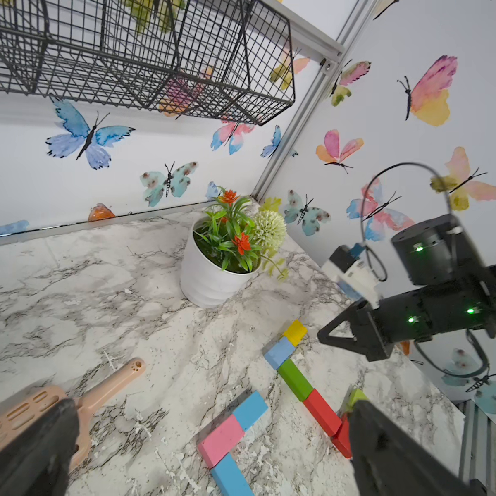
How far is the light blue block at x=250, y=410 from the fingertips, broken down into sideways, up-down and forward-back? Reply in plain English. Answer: To get to the light blue block at x=250, y=410: 5.6 cm right, 28.4 cm down and 20.0 cm forward.
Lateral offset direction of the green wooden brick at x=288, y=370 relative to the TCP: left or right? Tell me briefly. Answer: I'm going with right.
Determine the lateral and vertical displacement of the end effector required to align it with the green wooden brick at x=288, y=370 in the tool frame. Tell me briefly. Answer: Go 13.2 cm right and 29.5 cm down.
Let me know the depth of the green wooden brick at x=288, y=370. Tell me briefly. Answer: Maybe 47.5 cm.
